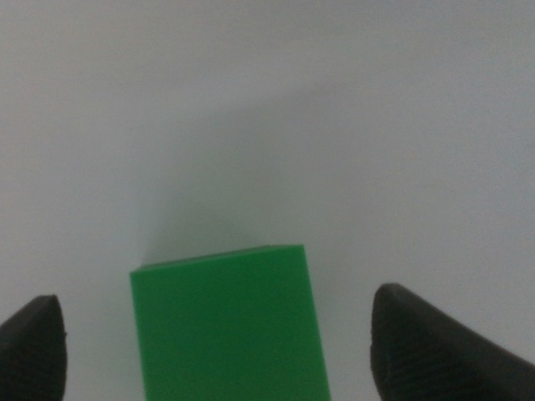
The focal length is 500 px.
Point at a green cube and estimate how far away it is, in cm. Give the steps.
Pixel: (232, 324)
Edges: (138, 343), (316, 320)
Apparent size = sqrt((316 - 138)^2 + (343 - 320)^2) = 179 px
Actual size: about 4.9 cm
Depth = focal length * actual size / apparent size = 500 * 4.9 / 179 = 13.7 cm
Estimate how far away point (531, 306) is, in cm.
19.3
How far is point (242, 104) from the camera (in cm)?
19.6
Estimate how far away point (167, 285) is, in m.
0.14
